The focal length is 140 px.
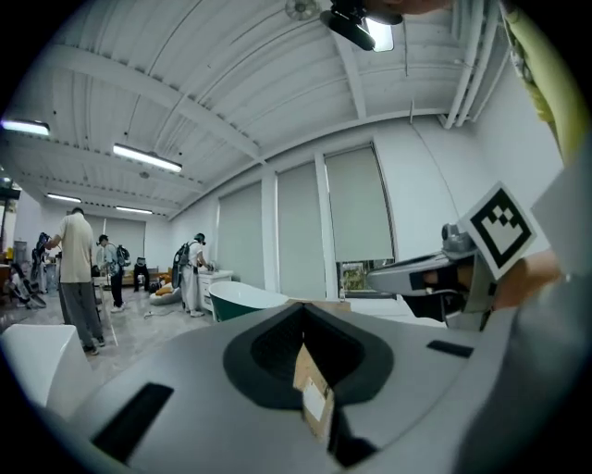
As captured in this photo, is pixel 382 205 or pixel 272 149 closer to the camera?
pixel 382 205

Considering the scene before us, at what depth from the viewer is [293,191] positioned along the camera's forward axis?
7.337ft

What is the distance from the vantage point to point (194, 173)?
8.171 ft

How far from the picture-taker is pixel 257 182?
258.5cm

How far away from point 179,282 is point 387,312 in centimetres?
344.7

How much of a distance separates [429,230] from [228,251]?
11.166ft

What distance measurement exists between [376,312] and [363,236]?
0.942 m

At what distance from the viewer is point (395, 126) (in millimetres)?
1387

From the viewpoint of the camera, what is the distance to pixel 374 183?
5.505 ft

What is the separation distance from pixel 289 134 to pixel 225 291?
8.553 feet

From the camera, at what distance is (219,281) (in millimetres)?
2273

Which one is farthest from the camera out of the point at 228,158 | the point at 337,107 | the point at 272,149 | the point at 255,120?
the point at 228,158

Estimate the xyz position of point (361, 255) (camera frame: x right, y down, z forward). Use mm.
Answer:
(805, 258, 1716)

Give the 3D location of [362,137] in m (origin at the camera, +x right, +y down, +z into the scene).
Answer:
(0.874, -1.371, 1.609)

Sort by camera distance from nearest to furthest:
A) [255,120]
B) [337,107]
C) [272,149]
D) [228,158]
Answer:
[337,107] → [255,120] → [272,149] → [228,158]

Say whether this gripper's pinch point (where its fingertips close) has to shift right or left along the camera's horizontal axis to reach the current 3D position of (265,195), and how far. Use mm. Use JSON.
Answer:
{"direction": "left", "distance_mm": 577}

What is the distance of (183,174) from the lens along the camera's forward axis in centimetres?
241.6

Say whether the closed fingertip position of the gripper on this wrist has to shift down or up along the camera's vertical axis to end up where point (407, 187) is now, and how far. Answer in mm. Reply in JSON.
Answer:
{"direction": "up", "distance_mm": 621}

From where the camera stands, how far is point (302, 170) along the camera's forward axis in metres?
2.181

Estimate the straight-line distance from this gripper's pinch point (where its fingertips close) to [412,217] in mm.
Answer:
1761

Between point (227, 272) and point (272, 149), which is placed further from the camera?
point (227, 272)

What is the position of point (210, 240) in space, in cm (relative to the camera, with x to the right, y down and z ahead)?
(-208.0, 9.7, 296.5)

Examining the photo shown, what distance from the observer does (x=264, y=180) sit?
7.792ft

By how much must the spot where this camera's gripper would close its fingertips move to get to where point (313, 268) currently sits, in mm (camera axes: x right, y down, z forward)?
(195, 407, 1870)

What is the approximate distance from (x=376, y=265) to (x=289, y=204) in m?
1.593

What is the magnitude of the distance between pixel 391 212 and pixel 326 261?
0.996 metres

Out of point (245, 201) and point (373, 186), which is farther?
point (245, 201)
